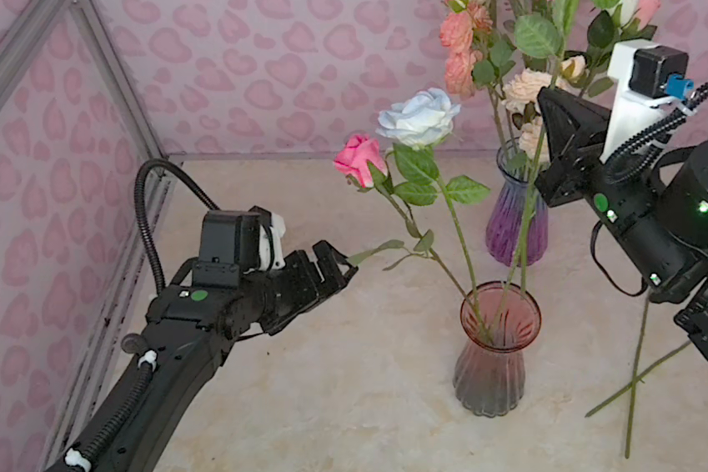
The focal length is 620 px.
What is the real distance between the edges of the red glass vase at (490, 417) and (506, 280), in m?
0.216
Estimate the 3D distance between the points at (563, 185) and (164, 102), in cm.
92.0
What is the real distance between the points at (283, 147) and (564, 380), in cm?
70.1
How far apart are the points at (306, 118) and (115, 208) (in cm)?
38.7
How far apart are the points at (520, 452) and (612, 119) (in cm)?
56.7
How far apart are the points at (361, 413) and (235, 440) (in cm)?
18.1
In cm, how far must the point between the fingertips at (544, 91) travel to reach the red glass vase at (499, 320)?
35.5
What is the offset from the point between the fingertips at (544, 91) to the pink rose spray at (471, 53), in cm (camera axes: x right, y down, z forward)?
-4.5, -10.2, 27.4
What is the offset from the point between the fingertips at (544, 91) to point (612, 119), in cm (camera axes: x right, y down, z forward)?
3.4, 3.9, -9.0
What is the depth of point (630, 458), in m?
0.845
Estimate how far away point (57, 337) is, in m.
0.967
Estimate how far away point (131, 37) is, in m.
1.062
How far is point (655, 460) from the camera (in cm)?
85.7
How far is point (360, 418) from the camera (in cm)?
90.0
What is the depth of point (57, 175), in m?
0.960
